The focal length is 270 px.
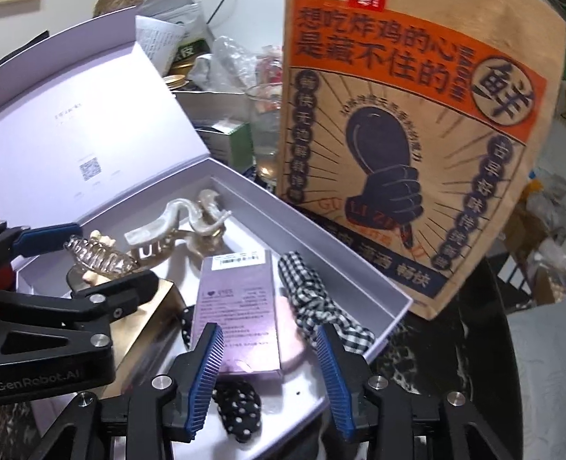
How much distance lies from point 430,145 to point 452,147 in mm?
12

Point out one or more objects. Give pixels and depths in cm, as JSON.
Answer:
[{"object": "paper bag", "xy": [474, 178], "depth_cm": 11.8}, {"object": "dark marbled table", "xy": [453, 350], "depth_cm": 16.9}, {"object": "open white box", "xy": [346, 261], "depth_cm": 17.4}]

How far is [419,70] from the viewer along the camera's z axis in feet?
0.34

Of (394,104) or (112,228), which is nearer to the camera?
(394,104)

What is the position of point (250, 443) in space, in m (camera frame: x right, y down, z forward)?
(-0.018, 0.127, 0.125)

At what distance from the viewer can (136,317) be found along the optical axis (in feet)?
0.48

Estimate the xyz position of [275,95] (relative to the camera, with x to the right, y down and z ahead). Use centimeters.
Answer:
(-0.8, -16.3, 30.1)

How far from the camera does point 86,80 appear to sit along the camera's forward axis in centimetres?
21.6

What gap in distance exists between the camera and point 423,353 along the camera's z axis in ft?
0.56

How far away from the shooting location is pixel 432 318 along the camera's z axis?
0.602 ft

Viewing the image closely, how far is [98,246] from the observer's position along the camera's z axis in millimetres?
140

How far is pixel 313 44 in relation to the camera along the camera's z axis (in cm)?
12.6

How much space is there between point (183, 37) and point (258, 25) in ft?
1.46

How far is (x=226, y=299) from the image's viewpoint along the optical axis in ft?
0.52

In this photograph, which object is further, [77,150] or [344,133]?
[77,150]

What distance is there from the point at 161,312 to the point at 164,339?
0.02 meters

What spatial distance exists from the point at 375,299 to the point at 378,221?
0.05 metres

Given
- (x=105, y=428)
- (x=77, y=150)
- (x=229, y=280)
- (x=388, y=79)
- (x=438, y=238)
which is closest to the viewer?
(x=105, y=428)
